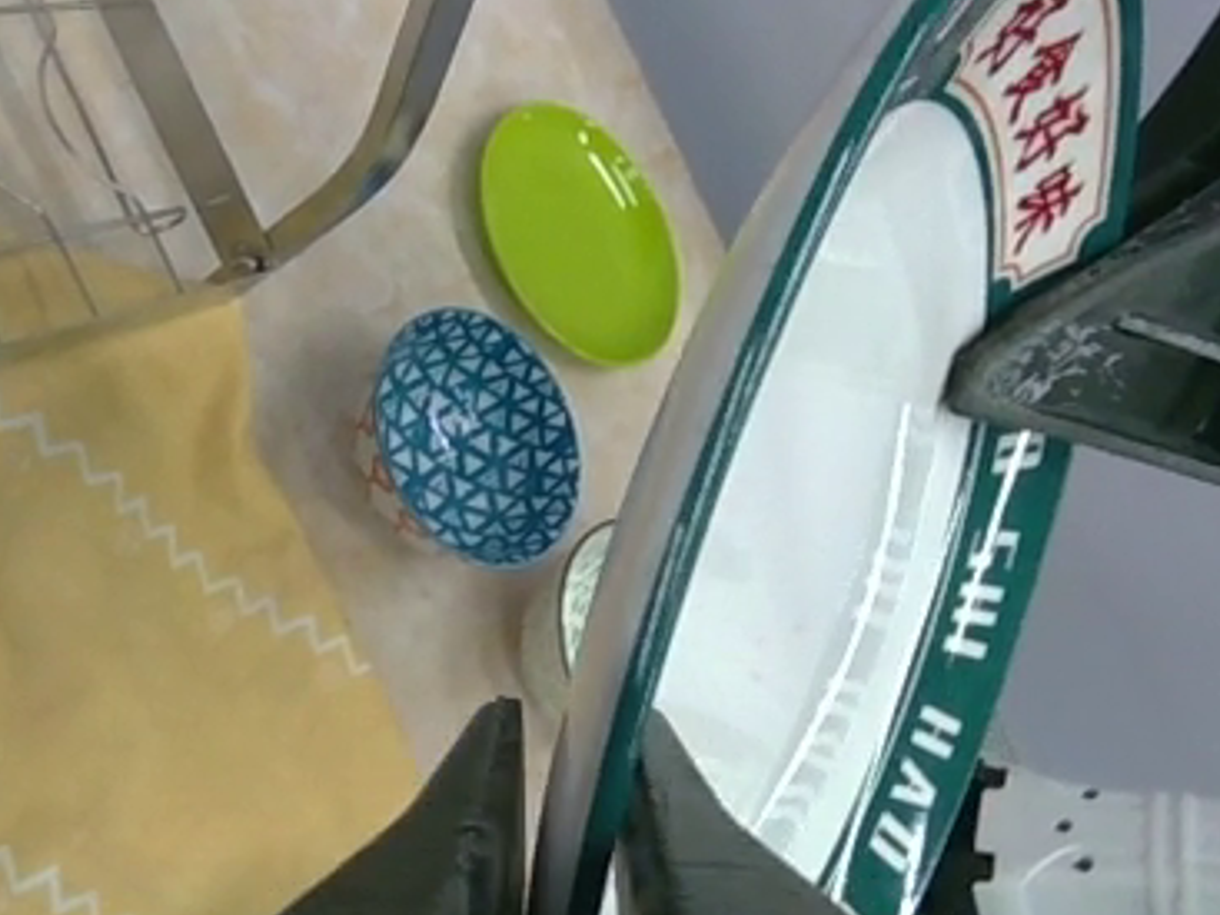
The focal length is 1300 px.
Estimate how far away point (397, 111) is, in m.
0.422
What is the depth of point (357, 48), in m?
0.641
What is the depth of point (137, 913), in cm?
45.3
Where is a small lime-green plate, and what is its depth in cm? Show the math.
Location: (580, 231)
Opposite edges: (514, 107), (641, 360)
Apparent size = √((641 - 514)² + (360 - 107)²) = 283 px
Actual size ≈ 15.1 cm
Distance = focal length × actual size / apparent size = 1300 × 15.1 / 283 = 69.4 cm
